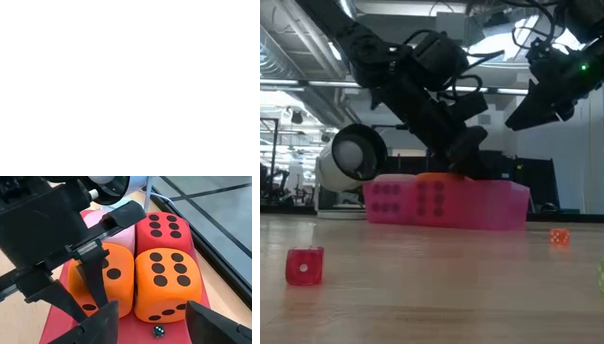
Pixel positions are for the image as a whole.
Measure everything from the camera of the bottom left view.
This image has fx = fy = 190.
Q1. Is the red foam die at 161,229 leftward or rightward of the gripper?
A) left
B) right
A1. B)

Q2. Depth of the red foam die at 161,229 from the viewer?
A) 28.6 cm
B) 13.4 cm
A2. A)

